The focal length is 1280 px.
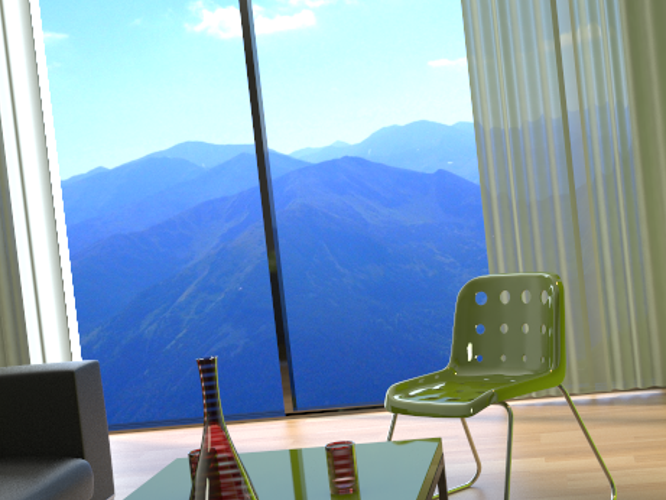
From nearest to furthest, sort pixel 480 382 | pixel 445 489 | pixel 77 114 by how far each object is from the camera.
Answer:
1. pixel 445 489
2. pixel 480 382
3. pixel 77 114

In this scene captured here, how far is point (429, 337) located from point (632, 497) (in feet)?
27.5

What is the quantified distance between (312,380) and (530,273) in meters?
8.52

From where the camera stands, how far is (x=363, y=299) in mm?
12596

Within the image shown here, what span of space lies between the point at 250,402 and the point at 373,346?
4.38 feet

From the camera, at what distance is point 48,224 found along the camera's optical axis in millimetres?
6448

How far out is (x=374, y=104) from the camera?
12483mm

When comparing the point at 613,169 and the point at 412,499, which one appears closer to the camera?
the point at 412,499

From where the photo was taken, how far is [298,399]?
12.7 m

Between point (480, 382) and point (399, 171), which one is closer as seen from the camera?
point (480, 382)

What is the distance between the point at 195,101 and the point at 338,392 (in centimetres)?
318

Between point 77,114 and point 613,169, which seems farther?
point 77,114

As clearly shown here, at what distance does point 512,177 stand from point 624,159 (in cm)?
53

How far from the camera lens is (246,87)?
41.2 feet

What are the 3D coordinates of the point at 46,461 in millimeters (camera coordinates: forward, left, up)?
(4006, 890, -659)

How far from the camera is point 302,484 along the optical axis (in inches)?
131

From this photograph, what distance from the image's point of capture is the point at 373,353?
12609 millimetres

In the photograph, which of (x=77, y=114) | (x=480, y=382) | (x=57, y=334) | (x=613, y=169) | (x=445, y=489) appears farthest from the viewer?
(x=77, y=114)

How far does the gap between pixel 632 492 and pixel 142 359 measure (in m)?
8.70

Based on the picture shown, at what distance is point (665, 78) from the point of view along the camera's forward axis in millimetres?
5911

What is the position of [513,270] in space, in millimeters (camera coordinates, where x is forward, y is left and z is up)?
(6099, -862, -100)

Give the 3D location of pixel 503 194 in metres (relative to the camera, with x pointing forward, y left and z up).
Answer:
(6.07, -0.81, 0.26)

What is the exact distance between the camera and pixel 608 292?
19.8ft
